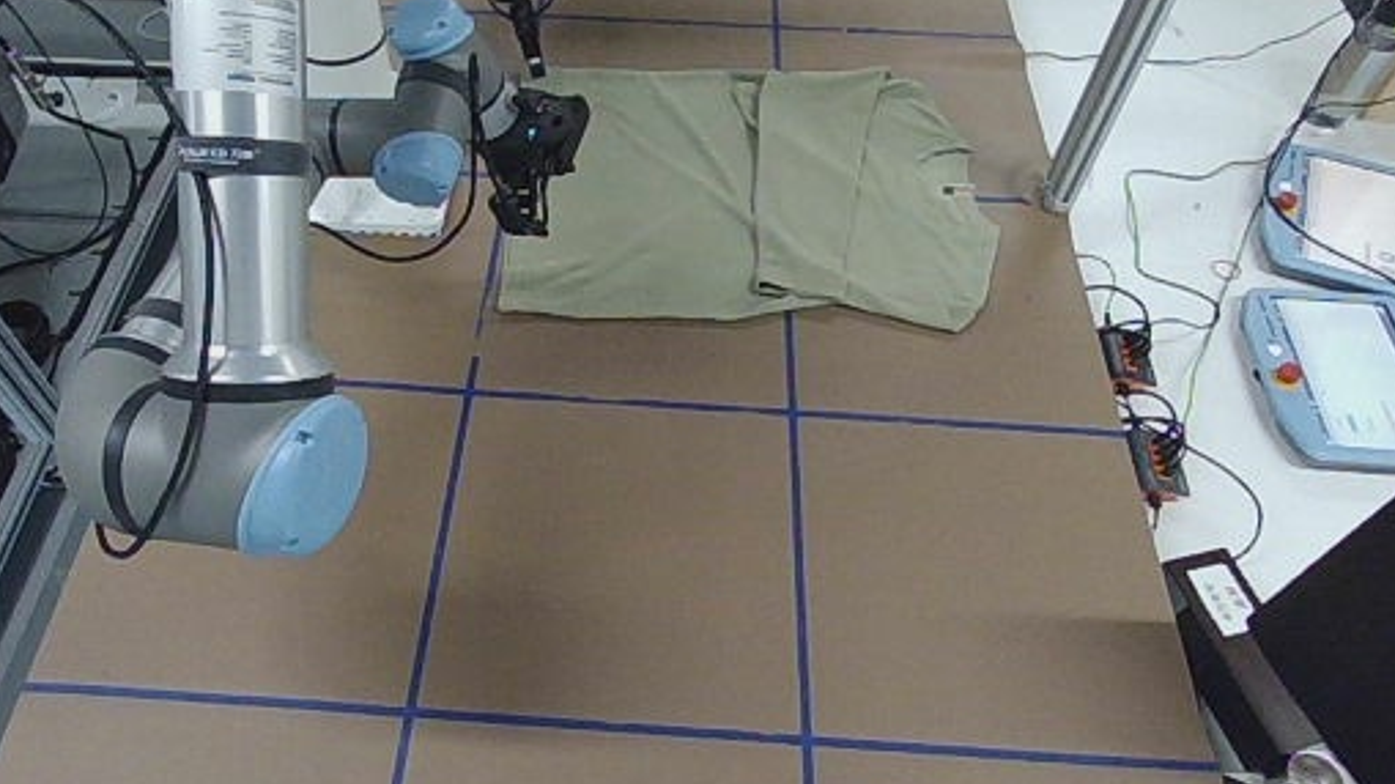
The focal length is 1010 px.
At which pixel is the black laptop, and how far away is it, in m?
(1379, 640), 0.872 m
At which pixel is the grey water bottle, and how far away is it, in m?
(1390, 23), 1.579 m
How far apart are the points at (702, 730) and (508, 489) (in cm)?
35.1
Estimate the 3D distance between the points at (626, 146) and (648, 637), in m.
0.784
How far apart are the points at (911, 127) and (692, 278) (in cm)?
46.8
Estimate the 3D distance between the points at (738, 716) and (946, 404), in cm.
48.7
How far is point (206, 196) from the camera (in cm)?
65.4
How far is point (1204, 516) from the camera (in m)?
1.272
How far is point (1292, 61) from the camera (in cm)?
181.4
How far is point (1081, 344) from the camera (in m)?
1.298
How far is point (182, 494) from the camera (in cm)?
68.3
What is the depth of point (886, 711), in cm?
102.4
